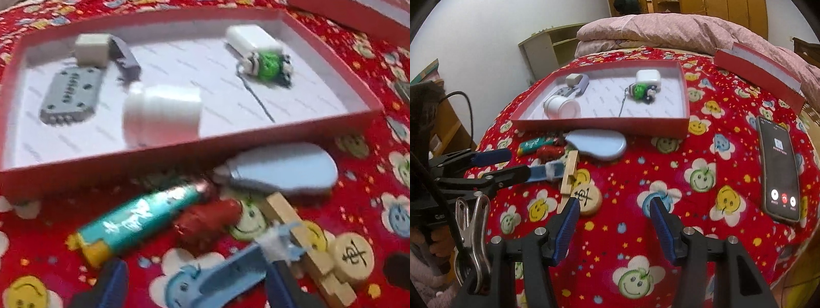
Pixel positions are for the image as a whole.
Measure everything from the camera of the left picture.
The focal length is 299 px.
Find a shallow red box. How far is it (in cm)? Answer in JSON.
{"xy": [129, 168], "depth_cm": 16.2}
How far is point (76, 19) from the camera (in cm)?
34.5
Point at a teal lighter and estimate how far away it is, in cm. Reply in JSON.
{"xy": [139, 223], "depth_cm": 15.1}
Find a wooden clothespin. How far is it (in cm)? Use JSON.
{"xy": [308, 251], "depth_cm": 14.8}
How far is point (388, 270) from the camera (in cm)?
12.7
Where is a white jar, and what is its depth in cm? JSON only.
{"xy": [161, 114], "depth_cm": 15.7}
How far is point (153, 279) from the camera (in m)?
0.145
